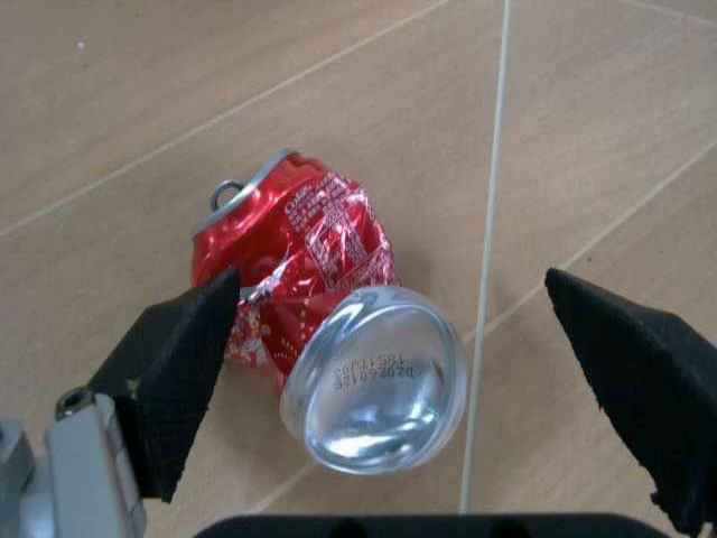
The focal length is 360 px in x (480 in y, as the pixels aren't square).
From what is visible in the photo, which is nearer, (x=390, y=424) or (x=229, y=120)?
(x=390, y=424)

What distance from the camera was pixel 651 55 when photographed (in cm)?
22.8

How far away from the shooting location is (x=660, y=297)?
0.18m

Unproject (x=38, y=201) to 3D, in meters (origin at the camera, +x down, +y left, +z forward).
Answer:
(-0.027, 0.159, 0.178)

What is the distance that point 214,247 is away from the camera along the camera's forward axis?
0.13 meters

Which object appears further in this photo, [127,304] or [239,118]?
[239,118]

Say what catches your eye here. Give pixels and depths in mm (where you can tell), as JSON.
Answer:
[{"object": "crushed red can", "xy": [319, 308]}, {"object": "floor", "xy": [134, 101], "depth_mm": 198}]

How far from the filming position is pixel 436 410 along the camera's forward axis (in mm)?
111

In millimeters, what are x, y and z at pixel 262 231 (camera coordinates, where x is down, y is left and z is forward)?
(-11, 33, 129)

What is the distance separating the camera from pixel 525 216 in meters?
0.19

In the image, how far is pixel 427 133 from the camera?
0.20 metres

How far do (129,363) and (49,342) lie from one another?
11.8 centimetres

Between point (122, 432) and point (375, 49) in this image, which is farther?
point (375, 49)

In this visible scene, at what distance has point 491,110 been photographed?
20.8 centimetres

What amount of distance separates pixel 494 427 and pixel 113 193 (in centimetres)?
20.1

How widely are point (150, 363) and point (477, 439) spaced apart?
12.9 cm

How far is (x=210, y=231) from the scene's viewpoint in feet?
0.43

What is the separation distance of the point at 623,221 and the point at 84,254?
0.895ft
